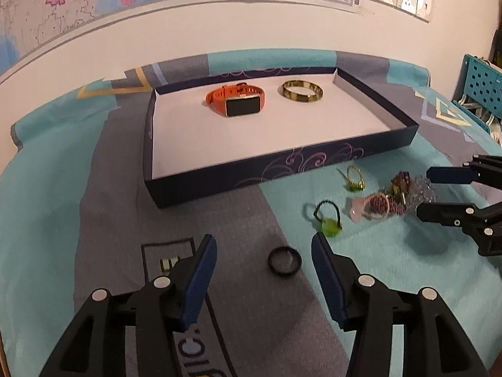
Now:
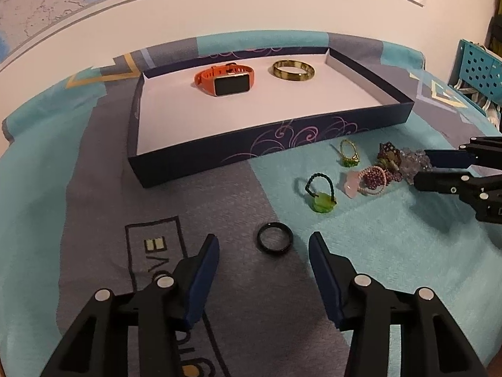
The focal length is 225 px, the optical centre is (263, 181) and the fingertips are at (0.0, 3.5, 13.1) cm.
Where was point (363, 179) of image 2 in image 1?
[367, 205]
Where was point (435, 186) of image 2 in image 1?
[439, 217]
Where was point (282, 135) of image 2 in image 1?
[292, 162]
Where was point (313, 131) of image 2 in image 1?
[321, 157]
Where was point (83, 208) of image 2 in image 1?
[97, 225]
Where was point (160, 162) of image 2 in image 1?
[174, 184]
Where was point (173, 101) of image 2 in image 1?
[185, 120]
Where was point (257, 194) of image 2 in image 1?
[268, 218]
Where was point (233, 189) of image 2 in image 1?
[245, 213]
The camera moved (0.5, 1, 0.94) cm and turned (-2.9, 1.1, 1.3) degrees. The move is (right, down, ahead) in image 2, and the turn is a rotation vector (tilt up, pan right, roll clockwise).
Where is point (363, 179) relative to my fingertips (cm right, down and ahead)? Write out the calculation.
In image 1: (367, 205)
Lens distortion: too large to triangulate
Estimated depth ~ 16.5 cm
Right of the camera ~ 7.9 cm
Down from the camera ~ -0.1 cm
Offset = (right, down, depth) - fingertips = (7.9, -0.1, 16.5) - (0.0, 3.5, 13.1) = (7.9, -3.6, 3.4) cm
Between the fingers? no
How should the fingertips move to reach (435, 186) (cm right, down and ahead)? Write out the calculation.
In image 1: (439, 217)
Lens distortion: significant, but it mostly cancels in the depth
Without the rotation = (439, 217) rotated by (2.9, -1.1, -1.3) degrees = (432, 201)
Disparity in y = 201 - 186 = 15 px
Pixels from centre = 201 - 181 = 20 px
Depth = (focal length * move down - pixels from centre * move ahead) / disparity = (225 * 1 - 20 * 0.94) / 15 = (225 - 18.8) / 15 = 206.2 / 15 = 13.7 cm
Right of the camera ~ 13.5 cm
Down from the camera ~ 0.4 cm
Offset = (right, down, depth) - fingertips = (13.5, 0.4, 13.7) - (0.0, 3.5, 13.1) = (13.5, -3.1, 0.6) cm
Between the fingers? no
